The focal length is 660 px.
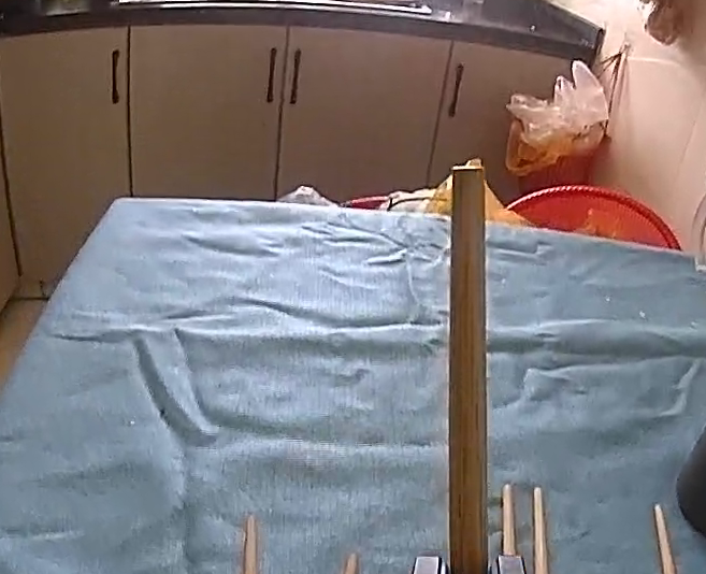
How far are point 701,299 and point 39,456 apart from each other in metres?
0.59

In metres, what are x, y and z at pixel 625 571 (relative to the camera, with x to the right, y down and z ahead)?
(0.147, 0.153, 0.314)

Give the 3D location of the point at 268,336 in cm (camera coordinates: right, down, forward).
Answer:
(-6.0, 3.4, 46.4)

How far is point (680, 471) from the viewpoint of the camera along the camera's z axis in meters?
0.38

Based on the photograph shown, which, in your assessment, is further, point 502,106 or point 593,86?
point 502,106

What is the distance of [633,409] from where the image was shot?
0.43 metres

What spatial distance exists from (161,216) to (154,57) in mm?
996

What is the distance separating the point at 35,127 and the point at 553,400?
150.7 centimetres

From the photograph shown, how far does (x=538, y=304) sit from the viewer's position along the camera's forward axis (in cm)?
54.4

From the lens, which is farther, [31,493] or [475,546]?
[31,493]

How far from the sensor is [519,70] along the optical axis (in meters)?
1.48

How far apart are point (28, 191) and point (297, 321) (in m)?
1.41

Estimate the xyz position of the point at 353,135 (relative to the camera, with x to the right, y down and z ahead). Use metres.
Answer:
(-0.008, -0.363, 1.565)

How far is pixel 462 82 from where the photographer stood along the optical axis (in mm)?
1495

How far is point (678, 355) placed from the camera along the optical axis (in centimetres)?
49.8

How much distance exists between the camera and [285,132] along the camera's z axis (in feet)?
5.09

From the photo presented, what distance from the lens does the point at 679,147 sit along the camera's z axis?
106.2 centimetres

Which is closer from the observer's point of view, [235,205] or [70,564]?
[70,564]

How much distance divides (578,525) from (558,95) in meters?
1.15

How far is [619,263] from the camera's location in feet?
2.08

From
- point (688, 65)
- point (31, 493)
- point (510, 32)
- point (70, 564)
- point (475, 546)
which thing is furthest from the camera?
point (510, 32)

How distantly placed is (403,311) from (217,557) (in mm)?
258

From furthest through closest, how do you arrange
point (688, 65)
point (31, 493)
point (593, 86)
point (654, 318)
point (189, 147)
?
point (189, 147) → point (593, 86) → point (688, 65) → point (654, 318) → point (31, 493)
